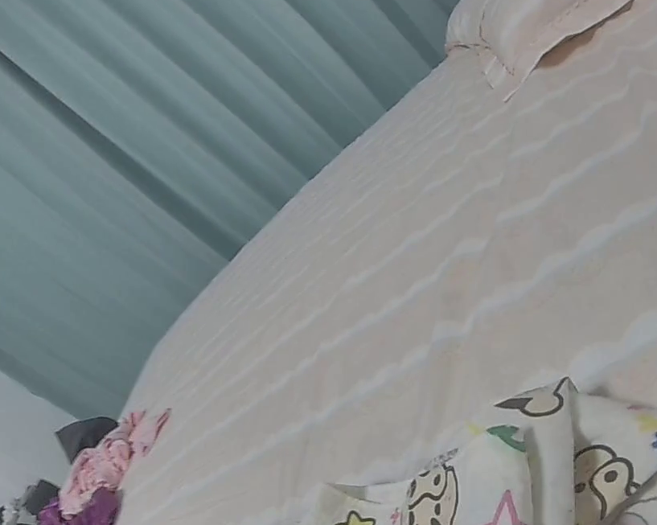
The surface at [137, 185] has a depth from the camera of 1662 mm.
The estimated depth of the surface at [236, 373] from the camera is 563 mm.
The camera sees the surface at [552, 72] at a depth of 417 mm.
